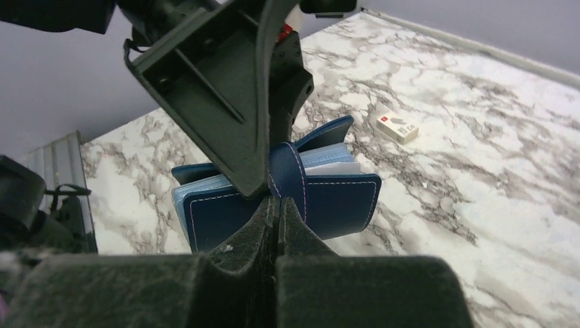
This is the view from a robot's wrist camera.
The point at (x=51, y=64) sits 505 millimeters from the camera.
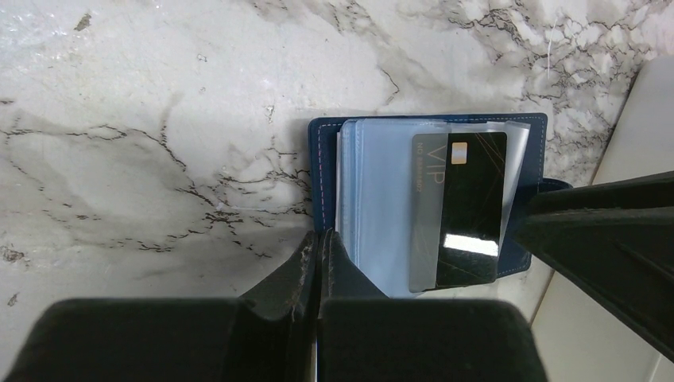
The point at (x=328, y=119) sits 149 millimeters from the camera.
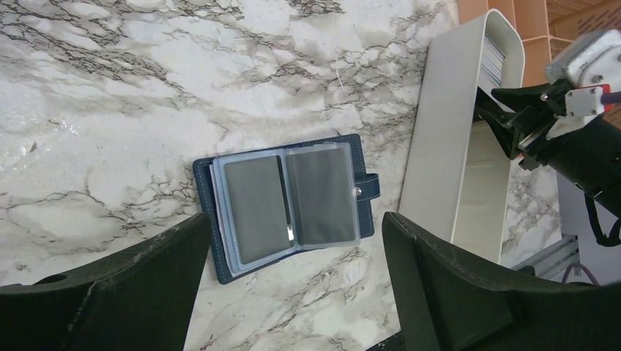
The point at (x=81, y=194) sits 212 millimeters from the camera.
